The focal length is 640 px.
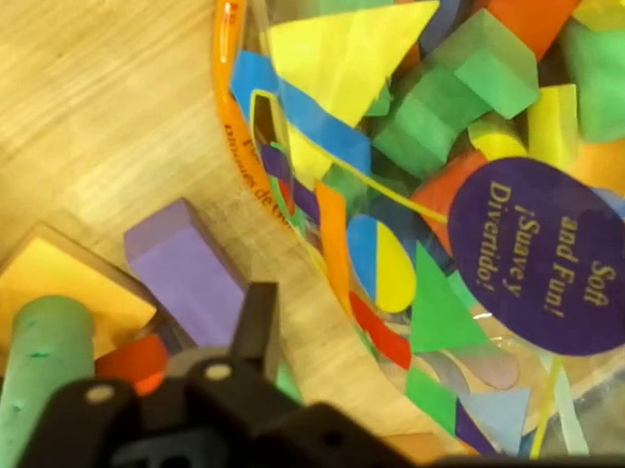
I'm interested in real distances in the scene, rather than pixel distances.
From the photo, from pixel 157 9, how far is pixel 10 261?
0.14m

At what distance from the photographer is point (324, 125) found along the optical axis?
0.814 ft

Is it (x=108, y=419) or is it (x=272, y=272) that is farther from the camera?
(x=272, y=272)

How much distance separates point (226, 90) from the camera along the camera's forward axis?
12.68 inches

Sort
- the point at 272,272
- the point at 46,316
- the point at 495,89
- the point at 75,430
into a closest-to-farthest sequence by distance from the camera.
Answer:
the point at 75,430 → the point at 495,89 → the point at 46,316 → the point at 272,272

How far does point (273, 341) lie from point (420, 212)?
10.5 centimetres

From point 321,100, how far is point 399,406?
283mm

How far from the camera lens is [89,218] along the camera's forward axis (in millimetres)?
349

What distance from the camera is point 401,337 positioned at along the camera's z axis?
0.25 metres

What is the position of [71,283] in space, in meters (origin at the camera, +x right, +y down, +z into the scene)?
(-0.124, 0.026, 0.339)

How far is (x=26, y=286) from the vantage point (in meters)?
0.33

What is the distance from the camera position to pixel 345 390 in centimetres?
44.6

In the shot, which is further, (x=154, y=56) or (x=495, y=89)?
(x=154, y=56)

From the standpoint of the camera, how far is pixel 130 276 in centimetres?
37.2

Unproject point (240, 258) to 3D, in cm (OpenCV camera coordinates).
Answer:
(-4.3, 1.5, 38.6)

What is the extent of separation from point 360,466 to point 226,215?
0.30 metres

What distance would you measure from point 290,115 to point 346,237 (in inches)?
2.20

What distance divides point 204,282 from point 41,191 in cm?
9.5

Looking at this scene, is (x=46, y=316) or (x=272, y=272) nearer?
(x=46, y=316)

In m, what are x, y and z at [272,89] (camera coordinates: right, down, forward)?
(-0.017, -0.064, 0.285)

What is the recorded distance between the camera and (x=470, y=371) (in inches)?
9.30

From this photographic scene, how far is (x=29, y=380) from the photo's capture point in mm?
273

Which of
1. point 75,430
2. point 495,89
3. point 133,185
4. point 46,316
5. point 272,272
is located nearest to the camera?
point 75,430
